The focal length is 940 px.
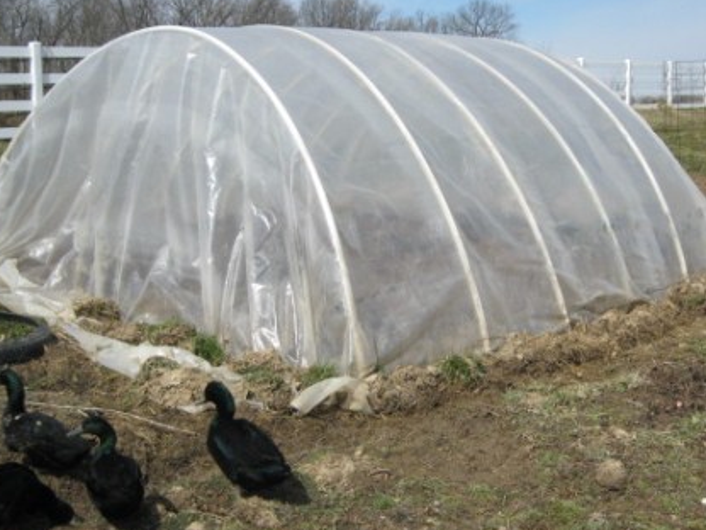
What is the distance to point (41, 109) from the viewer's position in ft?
27.0

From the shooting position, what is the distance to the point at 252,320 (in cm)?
584

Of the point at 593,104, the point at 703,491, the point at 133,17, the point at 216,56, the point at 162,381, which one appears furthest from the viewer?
the point at 133,17

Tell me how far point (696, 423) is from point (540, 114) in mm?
3392

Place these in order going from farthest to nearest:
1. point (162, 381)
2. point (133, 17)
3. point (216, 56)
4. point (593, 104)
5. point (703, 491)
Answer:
point (133, 17)
point (593, 104)
point (216, 56)
point (162, 381)
point (703, 491)

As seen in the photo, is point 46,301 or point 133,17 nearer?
point 46,301

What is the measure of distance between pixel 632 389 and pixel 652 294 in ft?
6.32

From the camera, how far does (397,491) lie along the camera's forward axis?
168 inches

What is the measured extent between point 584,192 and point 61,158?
4.24m

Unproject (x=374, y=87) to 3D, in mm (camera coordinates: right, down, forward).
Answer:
(153, -1269, 6750)

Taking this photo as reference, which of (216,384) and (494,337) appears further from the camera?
(494,337)

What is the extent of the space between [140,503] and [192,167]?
312cm

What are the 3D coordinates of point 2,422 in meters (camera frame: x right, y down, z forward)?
(-1.68, 0.76, 4.54)

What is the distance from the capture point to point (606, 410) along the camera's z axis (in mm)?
5202

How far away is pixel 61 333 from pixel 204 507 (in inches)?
101

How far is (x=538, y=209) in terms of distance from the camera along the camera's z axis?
677cm

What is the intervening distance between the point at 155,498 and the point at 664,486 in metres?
2.34

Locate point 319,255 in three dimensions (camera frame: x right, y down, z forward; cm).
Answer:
(-20, -6, 561)

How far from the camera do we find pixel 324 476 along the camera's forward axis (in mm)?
4382

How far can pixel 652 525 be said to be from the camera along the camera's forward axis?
3.97 metres

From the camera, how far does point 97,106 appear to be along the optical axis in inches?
301

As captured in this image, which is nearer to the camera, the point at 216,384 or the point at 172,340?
the point at 216,384

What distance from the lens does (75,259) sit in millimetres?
7313
